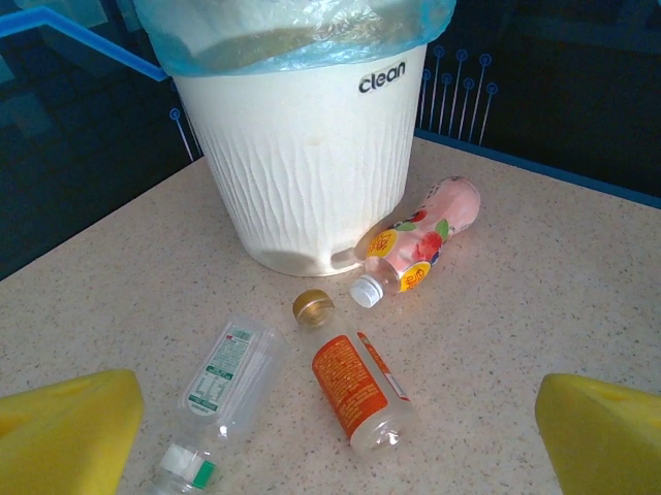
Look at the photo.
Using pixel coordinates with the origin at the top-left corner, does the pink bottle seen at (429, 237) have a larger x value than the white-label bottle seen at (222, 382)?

yes

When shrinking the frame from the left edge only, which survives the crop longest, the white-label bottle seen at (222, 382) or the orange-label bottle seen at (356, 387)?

the orange-label bottle

